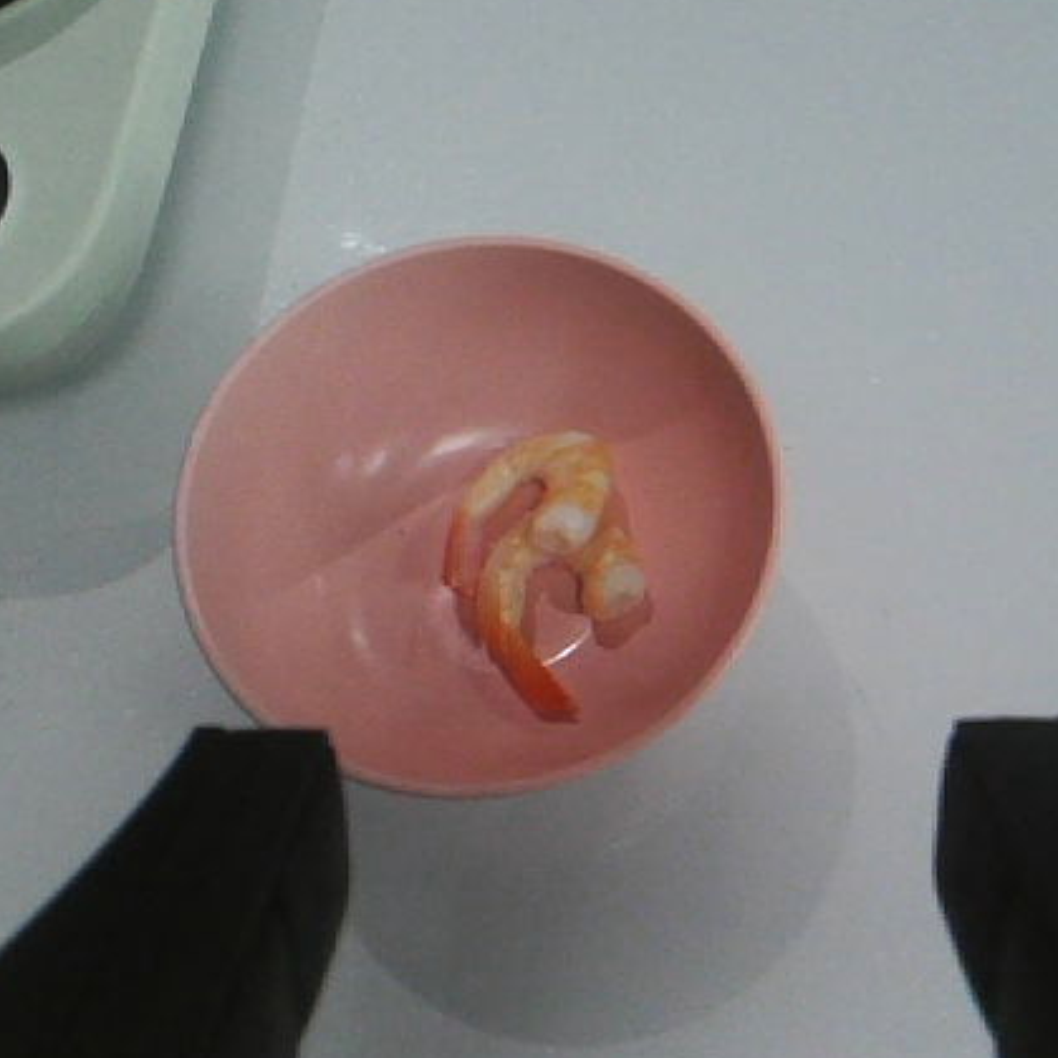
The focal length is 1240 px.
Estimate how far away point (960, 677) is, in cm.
32.0
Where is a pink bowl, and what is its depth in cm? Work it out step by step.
Position in the image: (352, 425)
Edges: (233, 366), (727, 662)
Size in pixels = sqrt((727 - 233)^2 + (662 - 366)^2) = 576 px
True size ≈ 13.4 cm
Distance from the camera = focal length * true size / size in pixels = 1240 * 13.4 / 576 = 28.8 cm
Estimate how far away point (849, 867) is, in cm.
30.0
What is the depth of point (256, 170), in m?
0.39
